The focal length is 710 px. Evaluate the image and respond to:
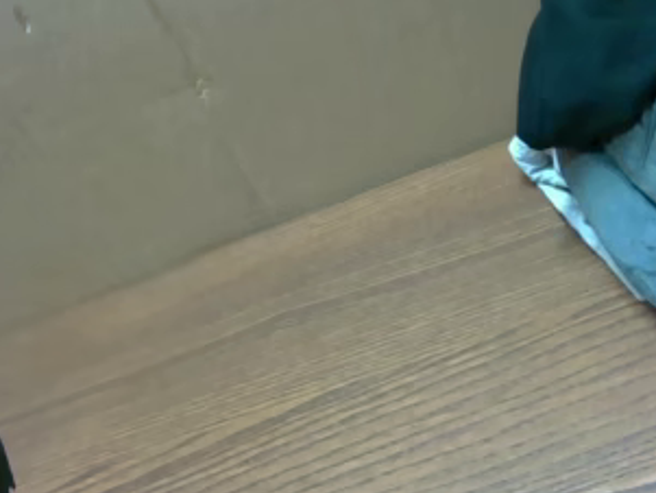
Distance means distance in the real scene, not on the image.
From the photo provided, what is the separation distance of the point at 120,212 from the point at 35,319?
0.488 feet

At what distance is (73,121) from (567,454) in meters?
0.480

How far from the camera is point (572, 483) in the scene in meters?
0.303

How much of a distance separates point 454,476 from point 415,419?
0.154 feet

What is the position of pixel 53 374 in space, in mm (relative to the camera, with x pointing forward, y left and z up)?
(583, 223, -103)

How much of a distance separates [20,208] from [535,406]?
495 mm

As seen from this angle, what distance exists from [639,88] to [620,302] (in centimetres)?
11.5

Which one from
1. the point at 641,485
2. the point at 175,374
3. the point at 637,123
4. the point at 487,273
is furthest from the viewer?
the point at 175,374

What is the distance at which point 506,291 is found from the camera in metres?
0.434

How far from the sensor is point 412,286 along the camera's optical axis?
0.481 m

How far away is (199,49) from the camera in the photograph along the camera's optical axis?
22.83 inches

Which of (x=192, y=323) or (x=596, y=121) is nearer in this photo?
(x=596, y=121)

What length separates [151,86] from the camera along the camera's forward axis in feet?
1.948

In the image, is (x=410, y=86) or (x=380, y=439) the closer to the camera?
(x=380, y=439)

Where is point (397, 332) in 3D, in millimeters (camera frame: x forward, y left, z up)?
(444, -44, -53)

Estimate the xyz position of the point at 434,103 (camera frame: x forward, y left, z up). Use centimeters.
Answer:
(61.1, -9.3, 12.5)

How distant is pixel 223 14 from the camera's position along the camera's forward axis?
0.567 meters

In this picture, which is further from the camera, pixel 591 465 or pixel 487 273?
pixel 487 273

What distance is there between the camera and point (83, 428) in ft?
1.619

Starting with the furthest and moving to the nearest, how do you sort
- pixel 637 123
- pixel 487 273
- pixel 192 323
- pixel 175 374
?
pixel 192 323
pixel 175 374
pixel 487 273
pixel 637 123

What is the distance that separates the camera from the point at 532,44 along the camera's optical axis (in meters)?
0.405

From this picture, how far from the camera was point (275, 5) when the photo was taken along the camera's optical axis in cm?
56.5

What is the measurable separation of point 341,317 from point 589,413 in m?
0.194
